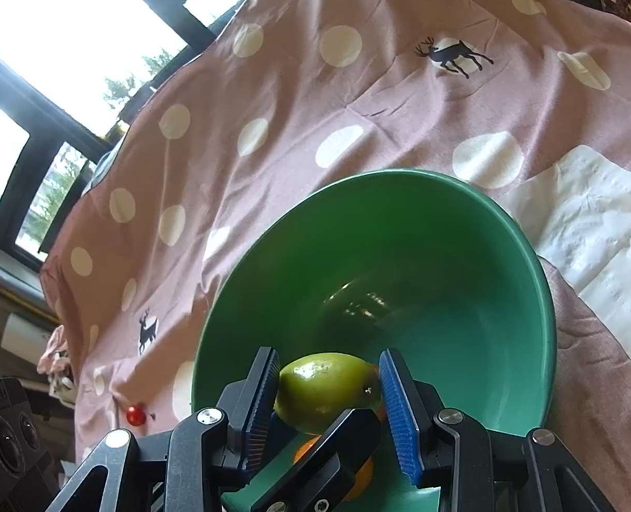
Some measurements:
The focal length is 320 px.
Less than 32 cm between the lens and pixel x=407, y=226? (Y/N)
Y
Let me know whether the bowl at pixel x=383, y=174 is farther from the camera than 7.5 cm. (Y/N)
Y
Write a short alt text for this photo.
A black gripper with blue pads holds a green fruit over a green bowl.
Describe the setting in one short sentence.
The scene is indoors near a window, on a pink cloth with pale polka dots and dark deer.
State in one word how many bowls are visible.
One
